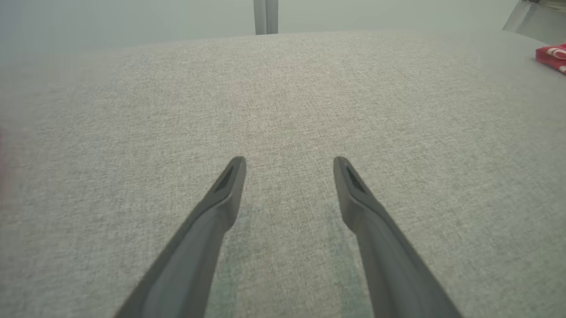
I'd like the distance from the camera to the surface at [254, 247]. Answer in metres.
0.113 metres
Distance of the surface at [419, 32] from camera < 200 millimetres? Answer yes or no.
no
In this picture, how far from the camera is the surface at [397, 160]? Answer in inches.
5.9 inches
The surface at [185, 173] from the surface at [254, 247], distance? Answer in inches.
2.5 inches
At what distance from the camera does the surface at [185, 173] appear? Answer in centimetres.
13.8 centimetres
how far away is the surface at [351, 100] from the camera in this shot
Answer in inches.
7.5 inches
